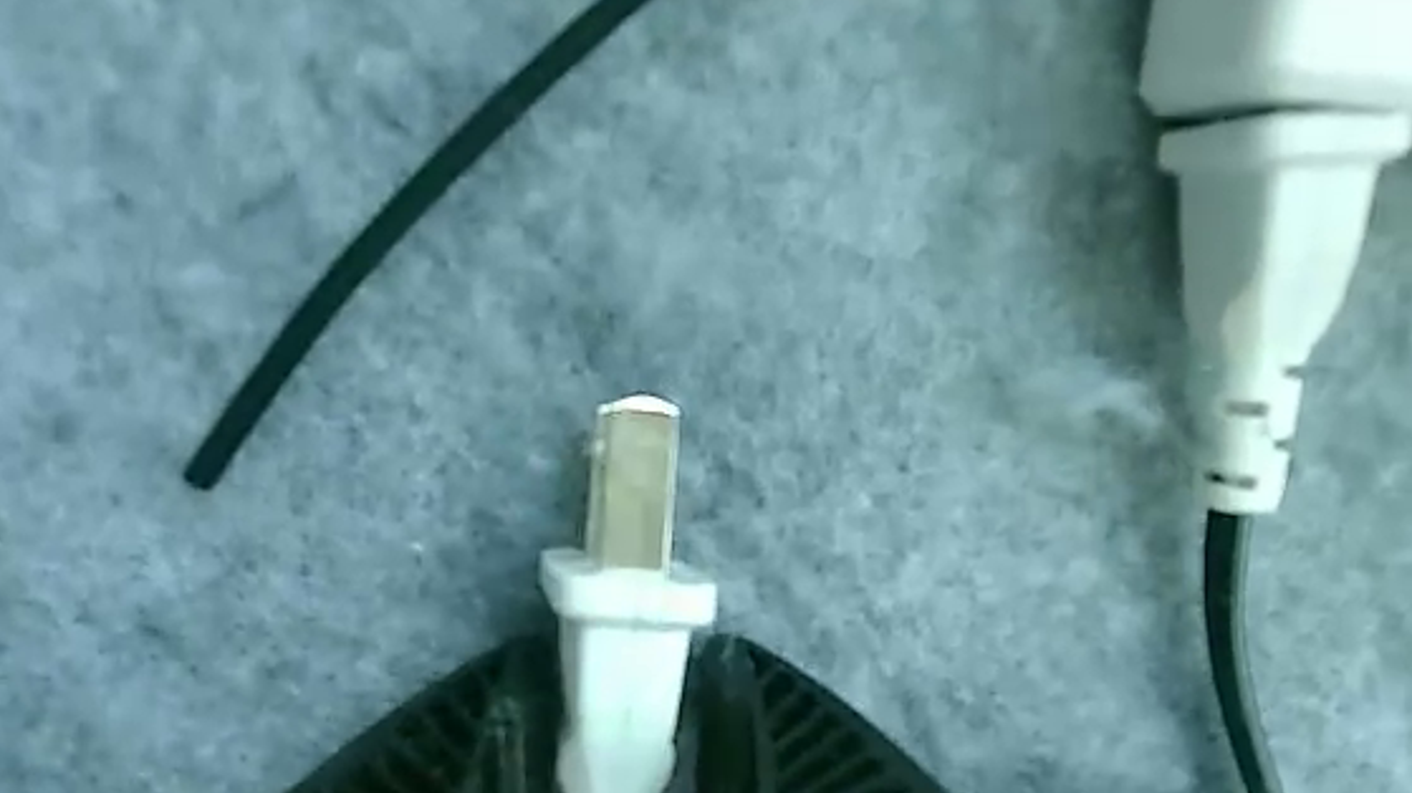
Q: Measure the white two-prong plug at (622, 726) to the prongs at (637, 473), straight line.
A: about 24 millimetres
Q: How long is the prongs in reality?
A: about 16 millimetres
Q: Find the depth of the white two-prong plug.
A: about 106 millimetres
